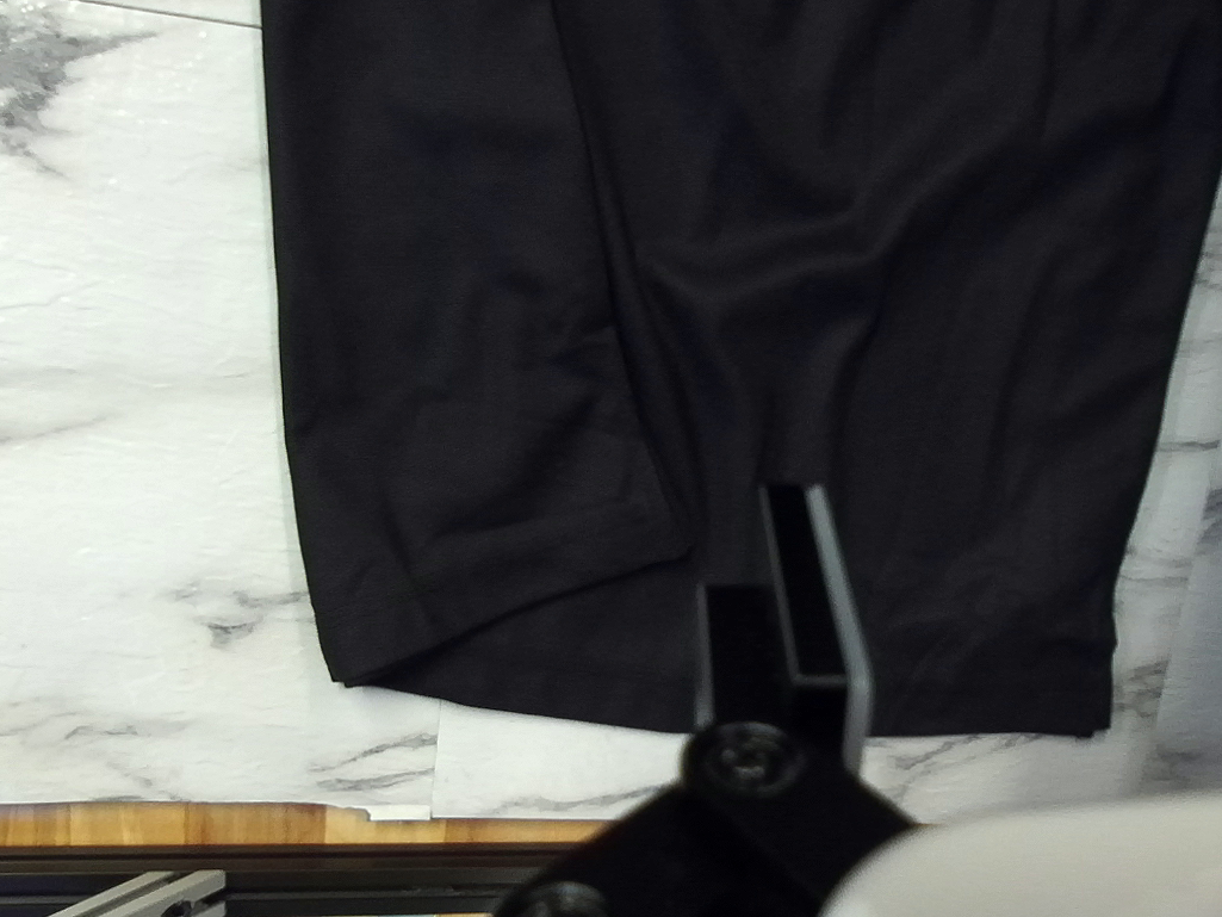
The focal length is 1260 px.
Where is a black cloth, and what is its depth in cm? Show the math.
Location: (751, 132)
Edge pixels: (281, 298), (1185, 298)
Size in the image = 1185 - 281 = 904 px
Real size ≈ 33.9 cm
Depth = focal length × real size / size in the image = 1260 × 33.9 / 904 = 47.2 cm
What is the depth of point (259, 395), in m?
0.429
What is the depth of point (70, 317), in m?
0.410
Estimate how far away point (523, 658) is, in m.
0.464
